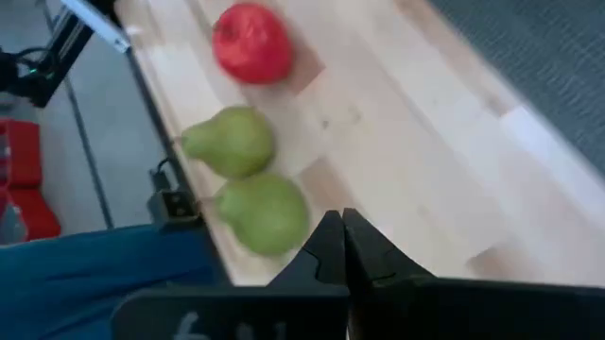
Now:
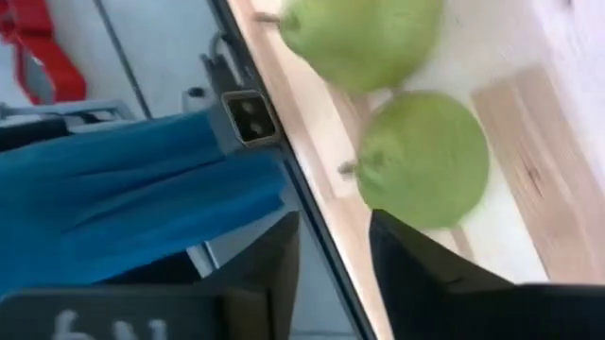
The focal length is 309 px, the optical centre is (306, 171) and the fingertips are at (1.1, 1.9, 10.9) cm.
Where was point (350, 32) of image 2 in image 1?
[213, 143]
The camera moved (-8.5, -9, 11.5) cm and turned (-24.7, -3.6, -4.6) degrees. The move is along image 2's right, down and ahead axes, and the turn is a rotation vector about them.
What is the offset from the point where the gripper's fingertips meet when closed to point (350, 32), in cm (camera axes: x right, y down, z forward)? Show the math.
In image 1: (213, 143)
Lens distortion: small
Corrected for the turn = (213, 143) rotated by (24.7, 3.6, 4.6) degrees = (230, -13)
Disparity in x = 230 - 350 = -120 px
Pixels from centre = 230 - 306 = -76 px
Depth = (focal length × move right - pixels from centre × move ahead) / disparity = (309 × (-8.5) - (-76) × 11.5) / (-120) = (-2626.5 - (-874)) / (-120) = -1752.5 / (-120) = 14.6 cm
Right of the camera = (x - centre x) × depth / focal length = (350 - 306) × 14.6 / 309 = 2.1 cm
Down from the camera = (y - centre y) × depth / focal length = (32 - 171) × 14.6 / 309 = -6.6 cm
Offset = (right, down, depth) - fingertips = (2.1, -6.6, 14.6) - (1.1, 1.9, 10.9) = (1.0, -8.5, 3.7) cm
Between the fingers? no
